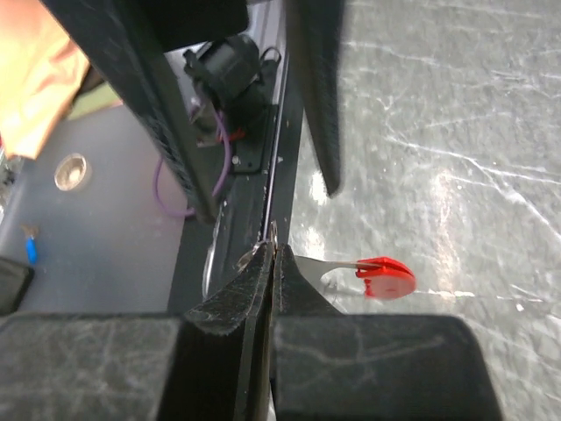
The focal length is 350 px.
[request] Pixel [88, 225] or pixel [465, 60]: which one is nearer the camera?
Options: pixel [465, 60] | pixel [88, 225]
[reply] pixel [465, 60]
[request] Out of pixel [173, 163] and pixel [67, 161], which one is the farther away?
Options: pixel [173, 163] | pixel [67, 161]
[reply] pixel [67, 161]
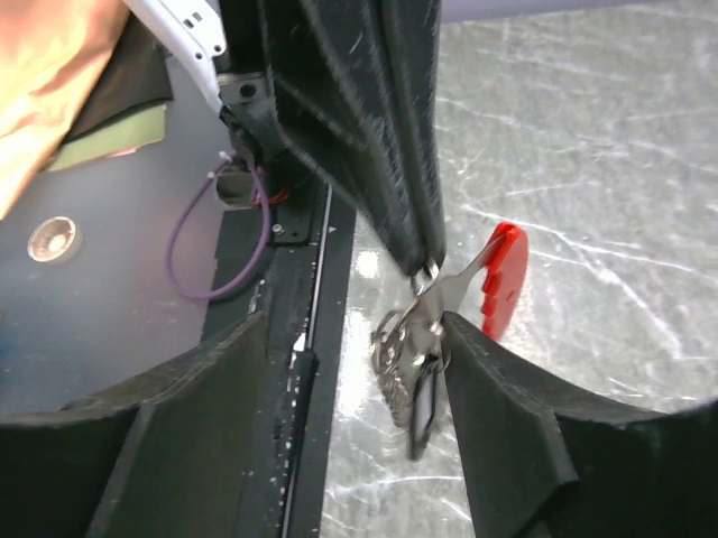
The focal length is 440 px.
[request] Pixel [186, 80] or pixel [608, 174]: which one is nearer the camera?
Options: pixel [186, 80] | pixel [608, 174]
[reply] pixel [608, 174]
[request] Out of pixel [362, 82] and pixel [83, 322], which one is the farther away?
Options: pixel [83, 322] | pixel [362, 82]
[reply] pixel [83, 322]
